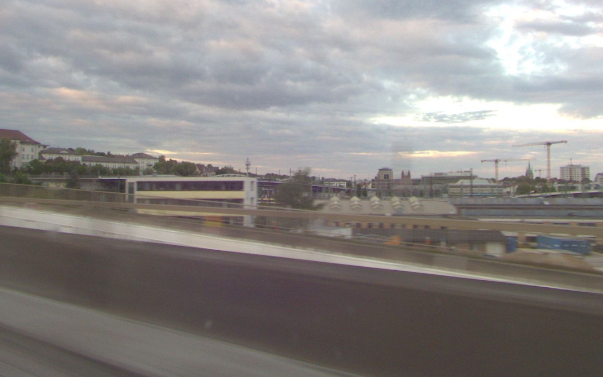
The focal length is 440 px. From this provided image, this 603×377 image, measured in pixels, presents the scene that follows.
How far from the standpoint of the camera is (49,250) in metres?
4.56

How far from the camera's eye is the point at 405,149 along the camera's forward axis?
14.9 metres

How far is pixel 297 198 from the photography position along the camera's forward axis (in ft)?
211

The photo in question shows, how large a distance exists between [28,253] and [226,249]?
753 centimetres

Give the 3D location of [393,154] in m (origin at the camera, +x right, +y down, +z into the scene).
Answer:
(3.12, -1.12, 15.07)

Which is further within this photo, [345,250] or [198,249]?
[345,250]

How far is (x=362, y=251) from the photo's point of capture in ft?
50.2

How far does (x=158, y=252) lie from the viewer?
527 inches

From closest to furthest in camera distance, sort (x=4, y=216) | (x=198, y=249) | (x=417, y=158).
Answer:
(x=198, y=249)
(x=417, y=158)
(x=4, y=216)

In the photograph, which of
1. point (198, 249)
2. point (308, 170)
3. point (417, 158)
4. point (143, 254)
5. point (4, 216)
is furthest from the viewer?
point (308, 170)

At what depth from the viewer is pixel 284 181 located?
69.3 metres

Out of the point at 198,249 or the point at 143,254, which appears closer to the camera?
the point at 198,249

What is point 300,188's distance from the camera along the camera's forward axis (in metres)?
64.3

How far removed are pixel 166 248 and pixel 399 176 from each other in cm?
781

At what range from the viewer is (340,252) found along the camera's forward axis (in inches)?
616

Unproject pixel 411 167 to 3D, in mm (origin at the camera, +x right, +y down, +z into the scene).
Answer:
(3594, -676, 14664)

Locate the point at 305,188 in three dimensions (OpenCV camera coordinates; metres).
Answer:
(0.72, -0.04, 66.04)

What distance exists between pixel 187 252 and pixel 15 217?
8734 millimetres

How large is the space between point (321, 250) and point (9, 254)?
11.7 metres

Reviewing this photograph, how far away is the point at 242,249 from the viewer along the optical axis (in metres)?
12.0

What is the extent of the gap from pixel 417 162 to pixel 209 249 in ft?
23.9

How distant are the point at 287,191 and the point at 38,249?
60.0 m

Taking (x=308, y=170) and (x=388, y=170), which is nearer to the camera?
(x=388, y=170)
